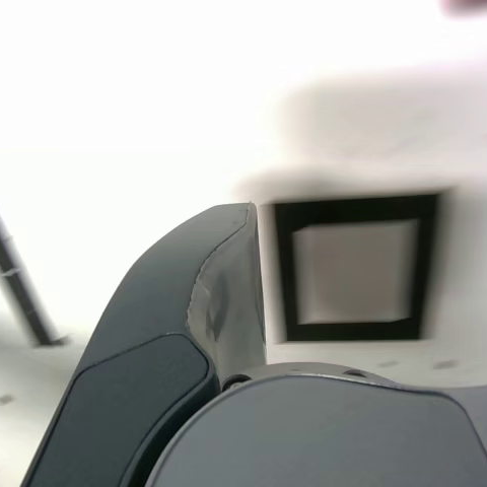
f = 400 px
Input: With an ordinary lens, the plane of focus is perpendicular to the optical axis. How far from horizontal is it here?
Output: 30°
